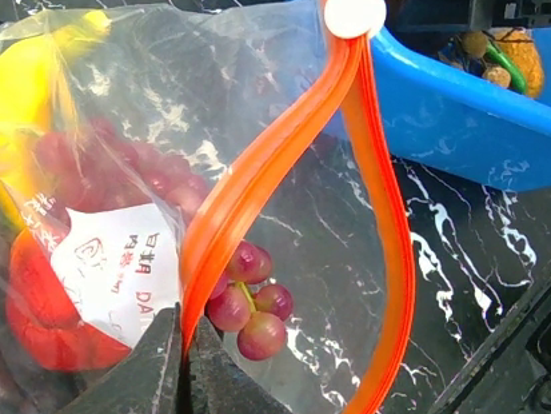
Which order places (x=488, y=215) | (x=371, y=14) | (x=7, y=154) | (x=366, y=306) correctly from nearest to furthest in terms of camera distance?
(x=371, y=14)
(x=7, y=154)
(x=366, y=306)
(x=488, y=215)

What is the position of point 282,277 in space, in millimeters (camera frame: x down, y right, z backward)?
(48, 3, -393)

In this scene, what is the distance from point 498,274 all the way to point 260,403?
46.0cm

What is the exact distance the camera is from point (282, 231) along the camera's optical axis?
1.328 feet

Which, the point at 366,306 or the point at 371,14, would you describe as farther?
the point at 366,306

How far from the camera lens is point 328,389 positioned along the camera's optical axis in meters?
0.383

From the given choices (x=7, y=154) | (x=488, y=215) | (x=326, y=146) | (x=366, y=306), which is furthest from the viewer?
(x=488, y=215)

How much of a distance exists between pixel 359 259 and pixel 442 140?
10.2 cm

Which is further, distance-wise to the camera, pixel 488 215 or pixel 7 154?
pixel 488 215

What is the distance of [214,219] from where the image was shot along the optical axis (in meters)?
0.126

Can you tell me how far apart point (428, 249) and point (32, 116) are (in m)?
0.336

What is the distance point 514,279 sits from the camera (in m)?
0.515

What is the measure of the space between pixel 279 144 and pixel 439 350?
356mm

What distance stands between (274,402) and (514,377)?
44.6 centimetres

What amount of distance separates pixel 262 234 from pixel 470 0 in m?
0.203

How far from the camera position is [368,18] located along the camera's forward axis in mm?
136

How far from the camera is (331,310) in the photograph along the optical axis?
0.405m

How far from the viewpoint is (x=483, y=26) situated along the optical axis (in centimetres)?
40.2

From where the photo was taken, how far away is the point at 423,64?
33.4 cm

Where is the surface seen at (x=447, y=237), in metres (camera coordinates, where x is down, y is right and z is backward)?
(0.025, 0.137, -0.489)

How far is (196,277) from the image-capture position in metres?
0.124

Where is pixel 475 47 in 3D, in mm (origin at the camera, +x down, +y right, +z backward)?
(-127, 157, -500)
